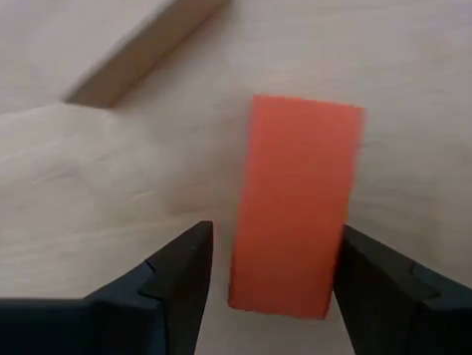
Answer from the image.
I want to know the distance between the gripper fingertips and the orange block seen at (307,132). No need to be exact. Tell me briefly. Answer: The gap from the gripper tips to the orange block seen at (307,132) is around 4cm.
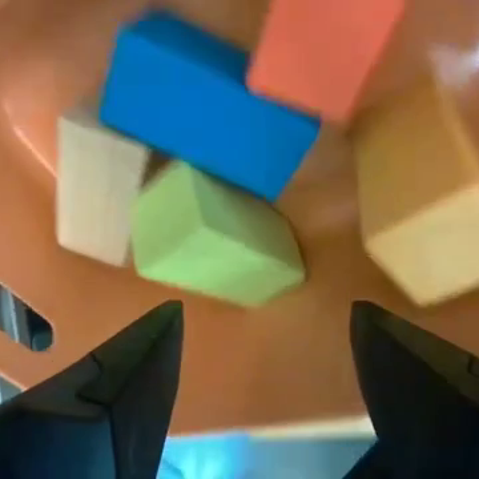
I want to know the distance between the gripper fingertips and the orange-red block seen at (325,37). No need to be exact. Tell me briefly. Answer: The gap from the gripper tips to the orange-red block seen at (325,37) is around 7cm.
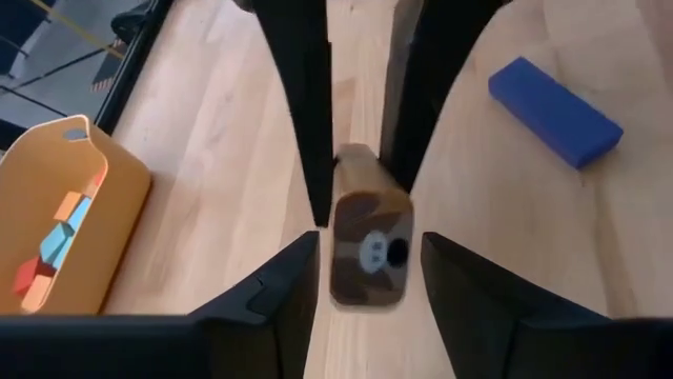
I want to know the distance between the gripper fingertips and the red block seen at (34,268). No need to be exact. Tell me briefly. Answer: The gap from the gripper tips to the red block seen at (34,268) is around 37cm.
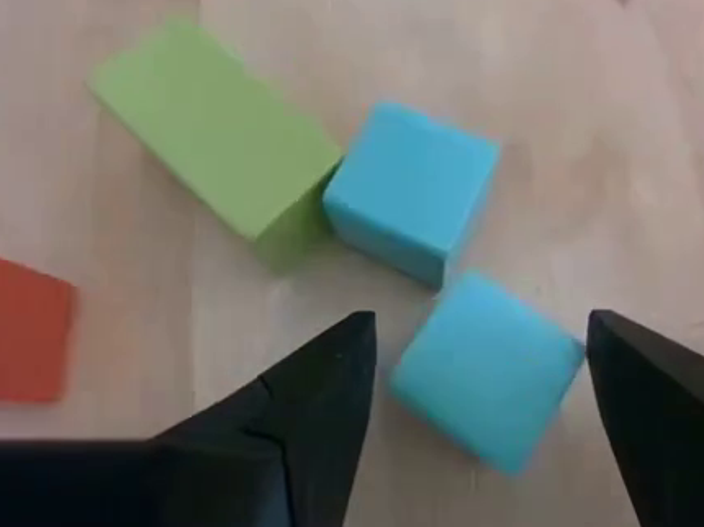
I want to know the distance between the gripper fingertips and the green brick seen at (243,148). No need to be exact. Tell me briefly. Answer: The gap from the gripper tips to the green brick seen at (243,148) is around 6cm.
